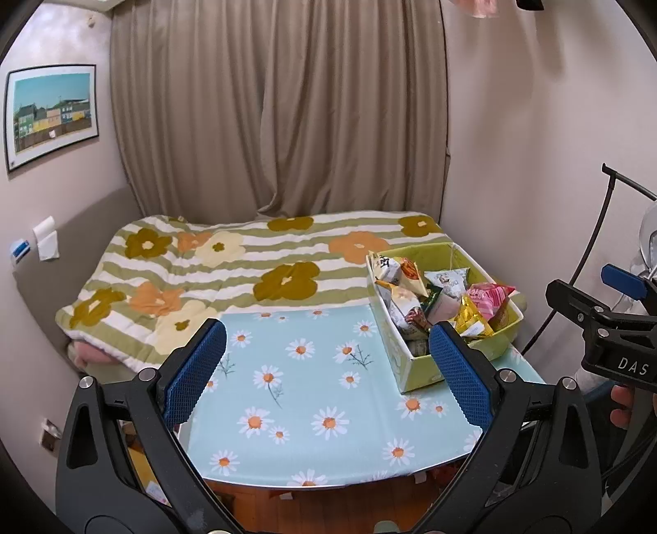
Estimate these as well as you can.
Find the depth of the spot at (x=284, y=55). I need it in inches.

roughly 42.9 inches

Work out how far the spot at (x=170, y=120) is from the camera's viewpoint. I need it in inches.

roughly 48.9 inches

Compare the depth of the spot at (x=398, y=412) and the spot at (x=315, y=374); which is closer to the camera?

the spot at (x=398, y=412)

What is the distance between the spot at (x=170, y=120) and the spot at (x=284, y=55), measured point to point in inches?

roughly 32.7 inches

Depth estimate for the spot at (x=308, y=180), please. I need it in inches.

roughly 60.3 inches

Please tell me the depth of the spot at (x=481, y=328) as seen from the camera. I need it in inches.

roughly 13.5 inches

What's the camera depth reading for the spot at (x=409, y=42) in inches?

roughly 43.4 inches

